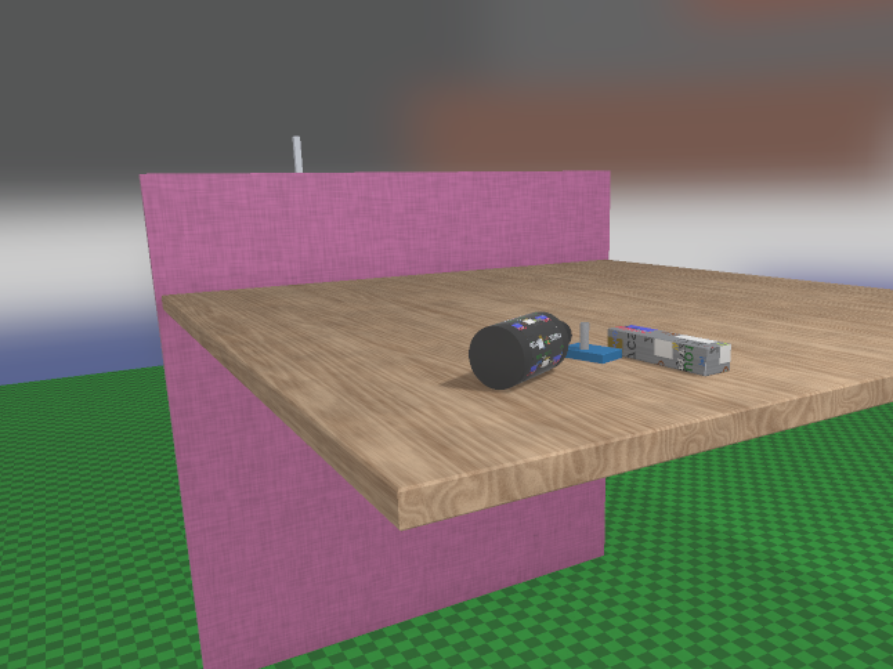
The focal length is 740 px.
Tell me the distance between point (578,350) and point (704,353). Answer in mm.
about 144 millimeters

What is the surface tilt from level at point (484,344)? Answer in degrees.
about 90°

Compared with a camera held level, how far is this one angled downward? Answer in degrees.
about 11°

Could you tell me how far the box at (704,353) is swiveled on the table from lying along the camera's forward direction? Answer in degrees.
about 30°

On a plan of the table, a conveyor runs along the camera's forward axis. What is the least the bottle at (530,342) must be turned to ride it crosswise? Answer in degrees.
about 55°

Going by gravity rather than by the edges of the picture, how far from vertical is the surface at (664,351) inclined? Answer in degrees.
about 0°

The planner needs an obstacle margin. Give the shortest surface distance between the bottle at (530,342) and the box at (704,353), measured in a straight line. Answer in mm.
about 65 millimeters

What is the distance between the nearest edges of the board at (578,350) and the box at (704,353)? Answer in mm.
about 5 millimeters

